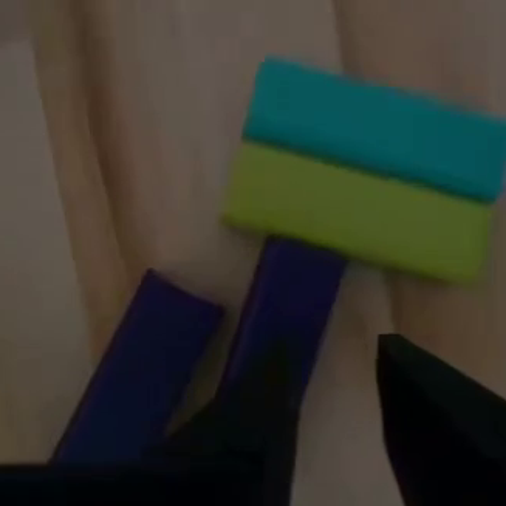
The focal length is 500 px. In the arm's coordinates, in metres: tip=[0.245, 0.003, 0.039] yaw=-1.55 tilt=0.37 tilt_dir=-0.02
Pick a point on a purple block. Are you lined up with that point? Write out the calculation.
Purple block: pixel (288, 304)
Where the gripper would land: (327, 340)
Offset right in the picture ~ -0.011 m
Offset up in the picture ~ 0.010 m
Picture right, in the arm's axes = (cos(yaw), sin(yaw)) = (cos(-1.55), sin(-1.55)) = (0.021, -1.000)
Picture up, in the arm's axes = (-sin(yaw), cos(yaw)) = (1.000, 0.021)
Move = offset right * picture right + offset up * picture up = -0.011 * (0.021, -1.000) + 0.010 * (1.000, 0.021) = (0.010, 0.011) m
Goal = tip + move = (0.245, 0.003) + (0.010, 0.011) = (0.255, 0.014) m
Length of the move = sqrt(0.010**2 + 0.011**2) = 0.015 m
Lined up (within 0.02 m)? 0.015 < 0.02, so yes
